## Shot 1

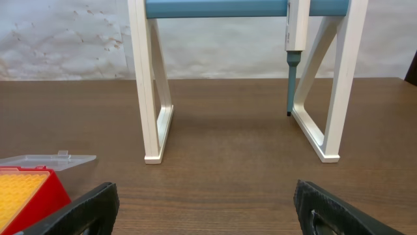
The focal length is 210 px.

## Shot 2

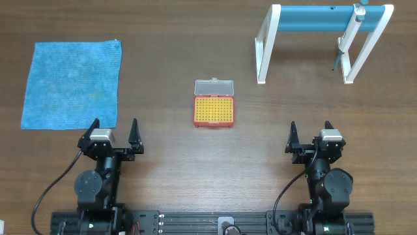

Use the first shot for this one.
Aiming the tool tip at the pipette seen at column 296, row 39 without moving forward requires 10.4 centimeters to the right and 3.7 centimeters up.
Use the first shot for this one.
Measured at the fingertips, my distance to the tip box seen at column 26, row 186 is 25.8 centimeters.
